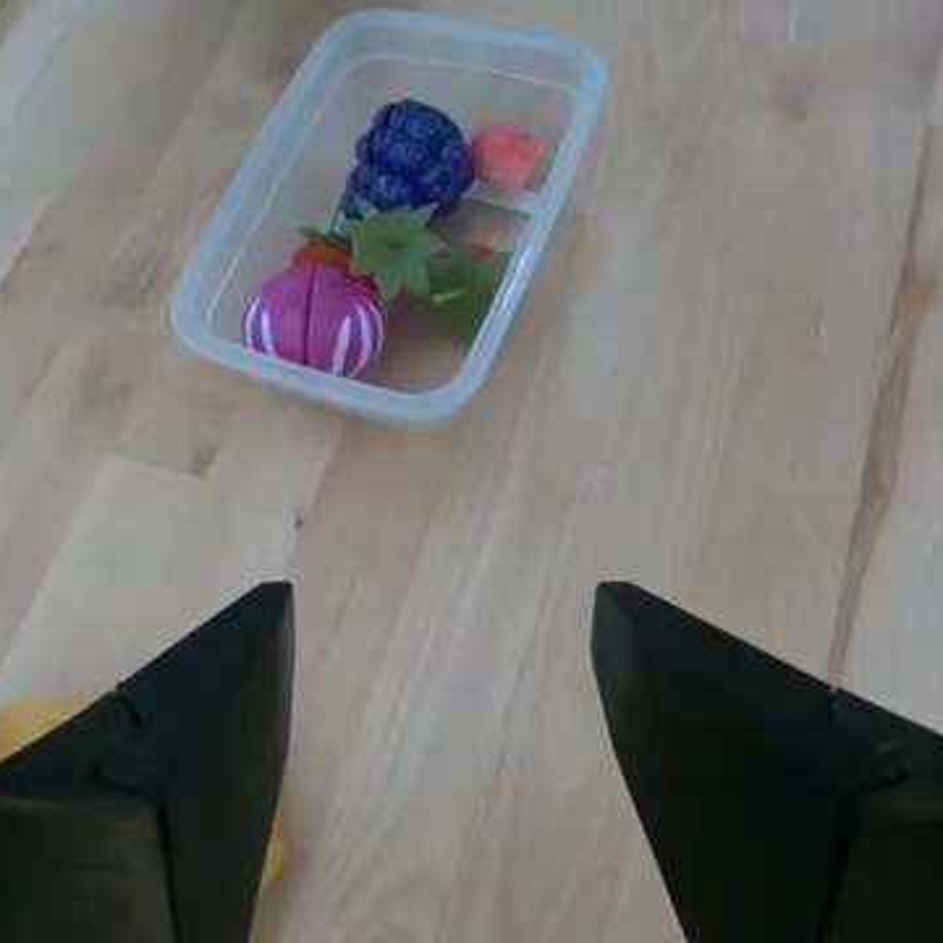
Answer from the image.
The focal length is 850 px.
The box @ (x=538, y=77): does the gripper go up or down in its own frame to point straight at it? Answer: up
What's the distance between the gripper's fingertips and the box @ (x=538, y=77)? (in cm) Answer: roughly 29.7 centimetres
